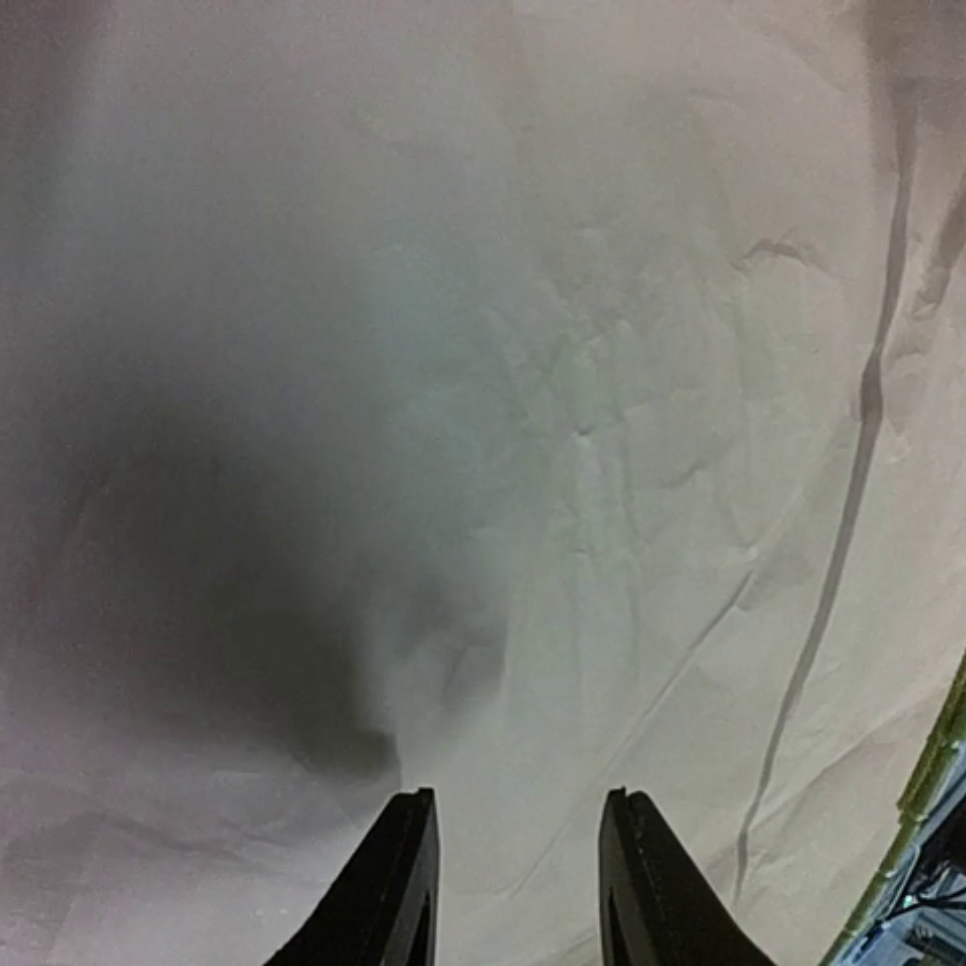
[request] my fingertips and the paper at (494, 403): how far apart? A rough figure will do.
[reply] 0.06 metres
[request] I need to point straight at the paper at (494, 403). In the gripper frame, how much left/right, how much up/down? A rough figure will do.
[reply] left by 0.01 metres and up by 0.05 metres
